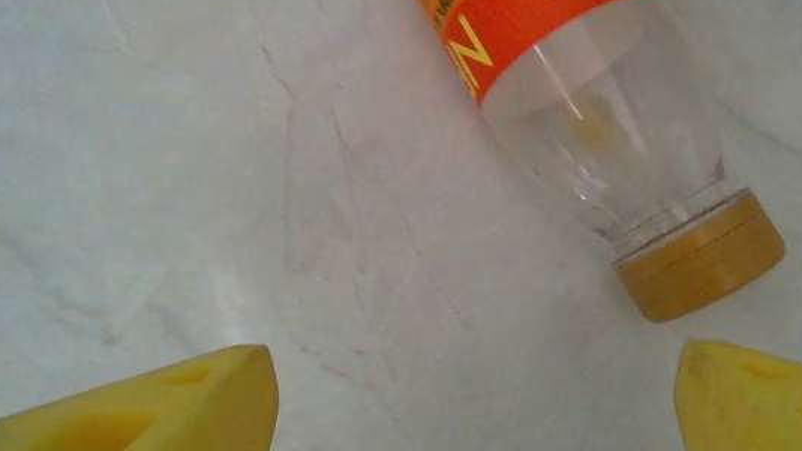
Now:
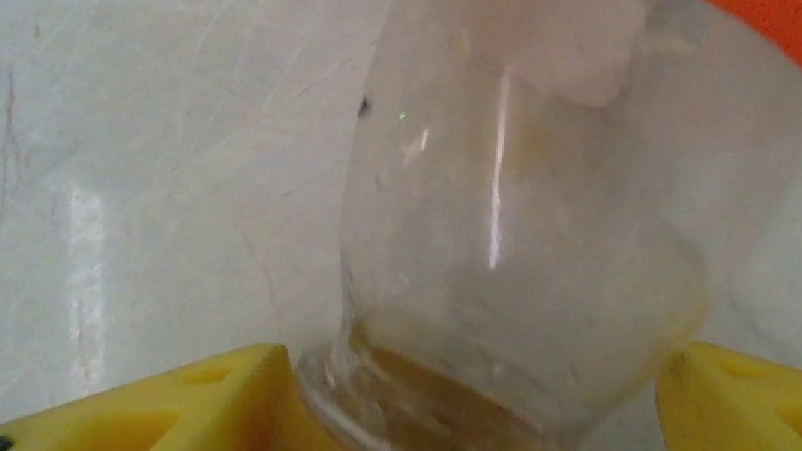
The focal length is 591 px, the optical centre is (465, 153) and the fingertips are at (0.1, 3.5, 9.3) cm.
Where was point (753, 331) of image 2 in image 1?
[779, 146]
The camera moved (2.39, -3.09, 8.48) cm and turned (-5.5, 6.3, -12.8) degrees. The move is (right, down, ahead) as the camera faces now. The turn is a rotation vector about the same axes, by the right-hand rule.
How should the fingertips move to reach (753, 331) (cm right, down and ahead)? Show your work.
Same point in image 1: (779, 146)
Lens distortion: small
Without the rotation = (779, 146) rotated by (5.5, -6.3, 12.8) degrees = (701, 151)
Parallax in y = 151 - 331 = -180 px
Pixels from centre = 151 - 153 = -2 px
Depth = (focal length * move down - pixels from centre * move ahead) / parallax = (591 * (-3.09) - (-2) * 8.48) / (-180) = (-1826.19 - (-16.96)) / (-180) = -1809.23 / (-180) = 10.1 cm
Right of the camera = (x - centre x) * depth / focal length = (753 - 465) * 10.1 / 591 = 4.9 cm
Down from the camera = (y - centre y) * depth / focal length = (331 - 153) * 10.1 / 591 = 3.0 cm
From the fingertips = (right, down, depth) - fingertips = (4.9, 3.0, 10.1) - (0.1, 3.5, 9.3) = (4.8, -0.5, 0.8) cm
Would closing now pinch that exact spot? maybe
